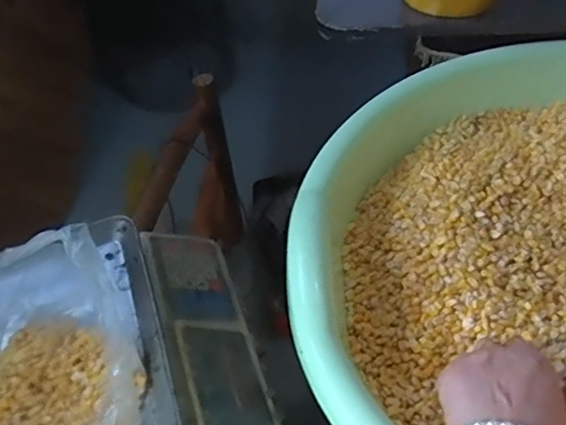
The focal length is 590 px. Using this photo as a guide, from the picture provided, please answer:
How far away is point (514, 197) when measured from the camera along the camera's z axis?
61.4 centimetres

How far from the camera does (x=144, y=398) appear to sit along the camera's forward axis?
54.0cm

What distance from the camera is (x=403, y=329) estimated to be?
50.8cm

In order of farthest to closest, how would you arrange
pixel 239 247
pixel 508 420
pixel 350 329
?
1. pixel 239 247
2. pixel 350 329
3. pixel 508 420

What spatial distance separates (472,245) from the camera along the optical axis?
552 millimetres

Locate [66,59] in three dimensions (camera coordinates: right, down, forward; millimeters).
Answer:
(-506, -358, 1394)

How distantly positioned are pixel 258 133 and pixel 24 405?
1.00 metres

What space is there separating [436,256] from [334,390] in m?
0.19

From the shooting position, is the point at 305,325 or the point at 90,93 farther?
the point at 90,93

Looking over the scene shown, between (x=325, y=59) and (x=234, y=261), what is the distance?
502 millimetres

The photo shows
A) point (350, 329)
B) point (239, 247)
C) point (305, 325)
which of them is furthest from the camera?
point (239, 247)

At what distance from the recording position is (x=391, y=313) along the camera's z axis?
52.1cm

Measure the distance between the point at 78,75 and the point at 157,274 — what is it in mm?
933

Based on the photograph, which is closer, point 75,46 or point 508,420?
point 508,420

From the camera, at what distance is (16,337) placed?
574 mm

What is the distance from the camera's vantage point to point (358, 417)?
0.41 meters

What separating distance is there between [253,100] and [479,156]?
0.90 metres

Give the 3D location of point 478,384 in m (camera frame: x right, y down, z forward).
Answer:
(0.126, 0.111, 0.373)

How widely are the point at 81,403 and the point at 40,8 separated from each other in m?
1.08

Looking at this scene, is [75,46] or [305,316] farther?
[75,46]

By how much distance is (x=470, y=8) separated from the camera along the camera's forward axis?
64.9 cm

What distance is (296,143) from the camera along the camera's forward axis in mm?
1412

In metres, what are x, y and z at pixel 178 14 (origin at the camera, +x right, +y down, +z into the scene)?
(-0.262, -0.499, 1.487)
